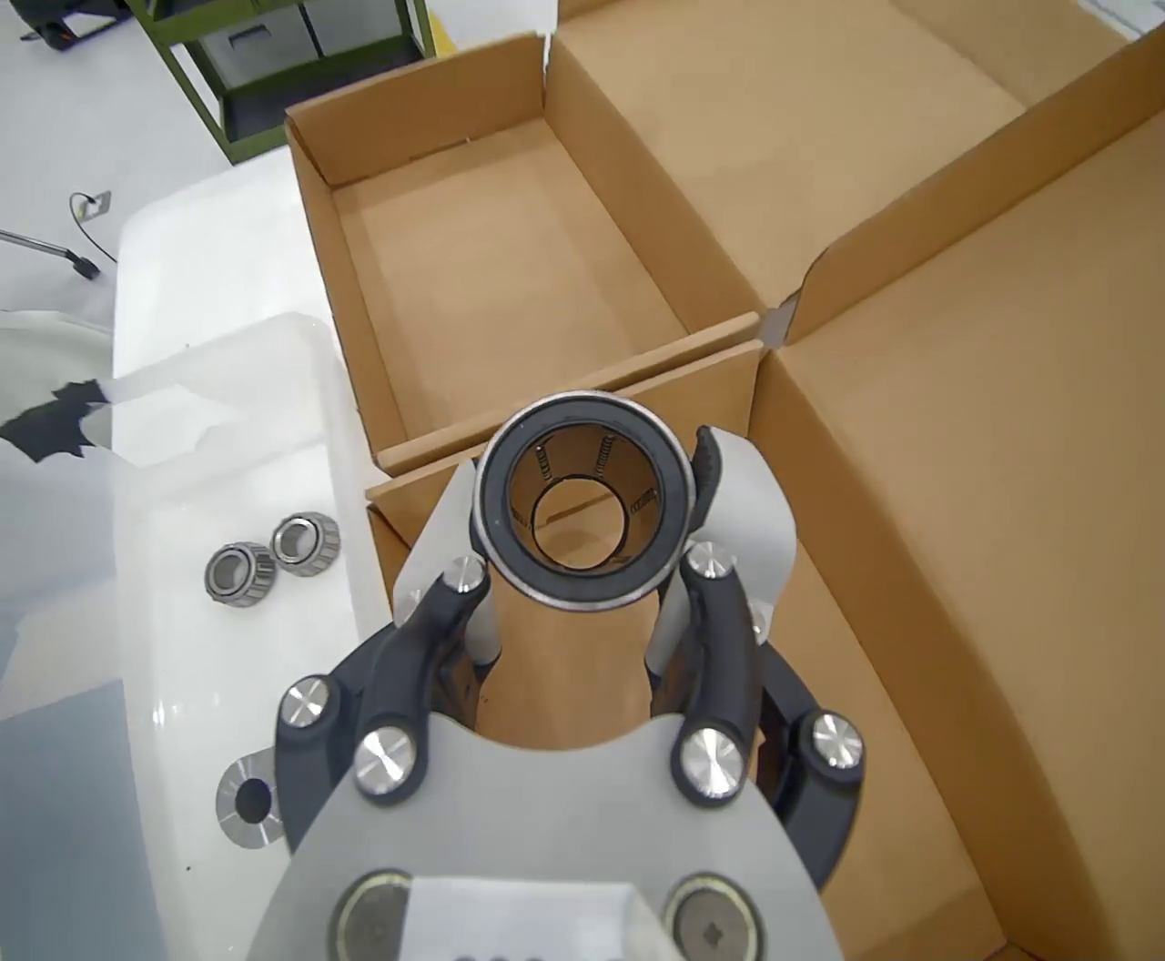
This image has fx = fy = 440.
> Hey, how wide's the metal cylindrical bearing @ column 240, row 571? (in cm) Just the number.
3.9
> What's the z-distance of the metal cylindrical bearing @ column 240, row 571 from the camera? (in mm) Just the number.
255
